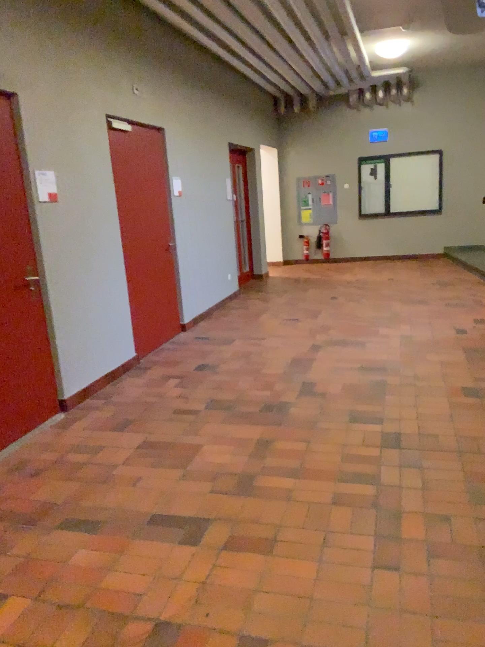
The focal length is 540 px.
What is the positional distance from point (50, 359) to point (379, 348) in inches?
108

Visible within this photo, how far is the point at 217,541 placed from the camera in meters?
2.26

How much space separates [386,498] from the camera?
8.16 ft

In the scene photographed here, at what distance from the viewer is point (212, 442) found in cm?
321

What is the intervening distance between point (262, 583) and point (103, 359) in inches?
113

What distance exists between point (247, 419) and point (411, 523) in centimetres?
141

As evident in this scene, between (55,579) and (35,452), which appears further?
(35,452)

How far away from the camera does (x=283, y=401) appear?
375 centimetres

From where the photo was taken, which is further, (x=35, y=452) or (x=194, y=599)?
(x=35, y=452)

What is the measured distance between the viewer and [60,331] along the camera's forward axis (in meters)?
3.88

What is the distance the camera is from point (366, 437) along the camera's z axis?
3119 millimetres

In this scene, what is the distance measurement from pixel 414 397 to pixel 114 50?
3792 millimetres

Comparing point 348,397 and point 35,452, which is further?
point 348,397

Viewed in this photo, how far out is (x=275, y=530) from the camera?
7.57ft

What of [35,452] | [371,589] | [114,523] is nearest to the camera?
[371,589]

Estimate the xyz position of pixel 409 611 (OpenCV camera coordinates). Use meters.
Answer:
(0.57, 1.00, 1.83)

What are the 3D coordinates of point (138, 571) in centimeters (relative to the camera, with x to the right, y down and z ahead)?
(-40, 100, 211)

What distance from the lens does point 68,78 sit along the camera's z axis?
4.01 metres

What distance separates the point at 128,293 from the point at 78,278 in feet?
2.83

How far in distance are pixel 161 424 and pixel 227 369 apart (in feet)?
3.65

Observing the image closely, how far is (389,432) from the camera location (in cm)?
316

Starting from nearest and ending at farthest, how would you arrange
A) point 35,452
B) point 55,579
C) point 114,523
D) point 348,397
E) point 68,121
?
point 55,579, point 114,523, point 35,452, point 348,397, point 68,121

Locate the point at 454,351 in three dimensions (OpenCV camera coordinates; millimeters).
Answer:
(1805, 295, 4539)
